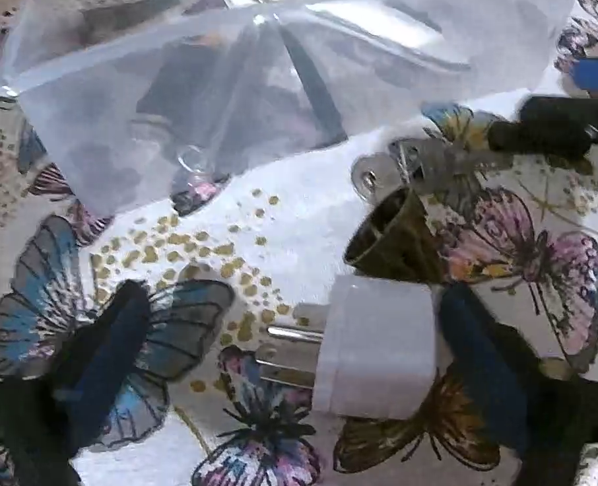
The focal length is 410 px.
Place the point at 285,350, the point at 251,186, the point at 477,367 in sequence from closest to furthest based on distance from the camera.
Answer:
the point at 477,367 < the point at 285,350 < the point at 251,186

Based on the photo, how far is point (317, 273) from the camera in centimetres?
14.3

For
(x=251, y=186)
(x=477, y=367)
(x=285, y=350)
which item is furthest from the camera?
(x=251, y=186)

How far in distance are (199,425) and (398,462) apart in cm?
6.1

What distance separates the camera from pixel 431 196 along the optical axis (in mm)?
161

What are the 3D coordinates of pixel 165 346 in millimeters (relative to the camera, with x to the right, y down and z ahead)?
(-44, 35, 127)

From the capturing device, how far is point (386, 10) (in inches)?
4.67

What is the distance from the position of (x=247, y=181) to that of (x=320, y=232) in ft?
0.118

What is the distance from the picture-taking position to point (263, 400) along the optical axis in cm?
12.0

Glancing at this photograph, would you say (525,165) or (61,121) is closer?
(61,121)

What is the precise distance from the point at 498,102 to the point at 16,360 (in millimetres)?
254

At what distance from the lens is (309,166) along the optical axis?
16.5 centimetres

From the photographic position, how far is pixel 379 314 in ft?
0.323

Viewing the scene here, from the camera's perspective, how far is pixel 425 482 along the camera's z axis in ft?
0.344

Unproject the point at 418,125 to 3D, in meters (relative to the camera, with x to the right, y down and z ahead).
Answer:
(0.056, -0.054, 0.178)

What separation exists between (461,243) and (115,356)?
12.6cm

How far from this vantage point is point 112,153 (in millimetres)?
123

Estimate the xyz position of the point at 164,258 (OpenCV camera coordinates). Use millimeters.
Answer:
(-48, 7, 141)

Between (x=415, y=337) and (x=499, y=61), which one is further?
(x=499, y=61)

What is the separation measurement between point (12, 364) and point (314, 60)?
15.4cm

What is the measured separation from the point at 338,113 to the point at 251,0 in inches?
4.03

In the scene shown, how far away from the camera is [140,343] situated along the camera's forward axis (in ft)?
0.338
